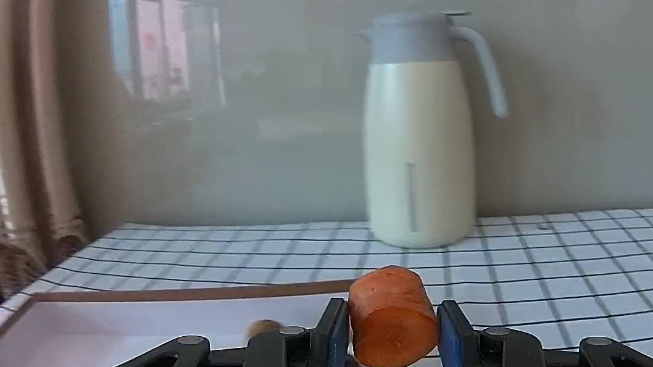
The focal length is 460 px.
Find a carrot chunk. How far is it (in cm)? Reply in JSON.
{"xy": [393, 317], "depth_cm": 12.8}
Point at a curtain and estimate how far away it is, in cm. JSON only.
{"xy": [18, 21], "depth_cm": 53.4}
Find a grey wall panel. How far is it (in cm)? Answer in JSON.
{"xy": [642, 52], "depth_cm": 58.5}
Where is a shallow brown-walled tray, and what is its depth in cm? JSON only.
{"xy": [197, 297], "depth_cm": 37.0}
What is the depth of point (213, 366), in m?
0.09
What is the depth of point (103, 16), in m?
0.62
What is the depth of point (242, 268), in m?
0.53
